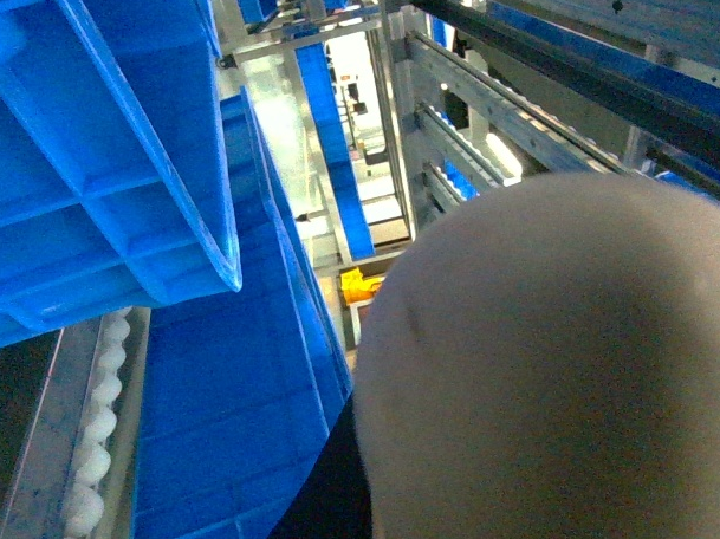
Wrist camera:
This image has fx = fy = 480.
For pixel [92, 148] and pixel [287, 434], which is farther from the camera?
pixel [287, 434]
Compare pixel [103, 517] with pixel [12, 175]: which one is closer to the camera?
pixel [12, 175]
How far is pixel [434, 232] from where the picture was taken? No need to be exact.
82 mm
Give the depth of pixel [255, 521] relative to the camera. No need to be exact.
347 mm
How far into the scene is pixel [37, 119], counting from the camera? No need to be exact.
120 mm
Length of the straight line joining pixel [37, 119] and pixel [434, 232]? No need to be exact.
105 mm
